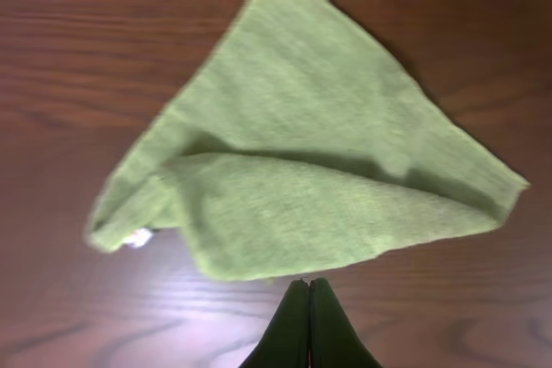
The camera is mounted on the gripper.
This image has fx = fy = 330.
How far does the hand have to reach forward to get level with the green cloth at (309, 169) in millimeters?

Around 183 mm.

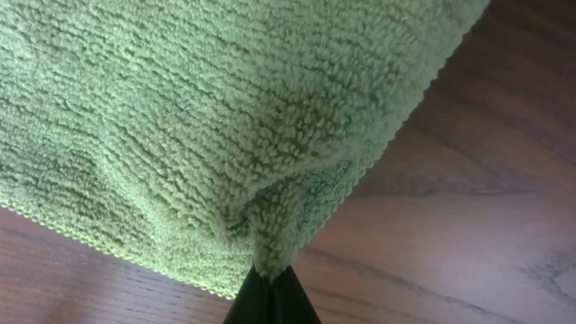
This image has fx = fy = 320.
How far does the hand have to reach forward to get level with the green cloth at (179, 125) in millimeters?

Around 26 mm.

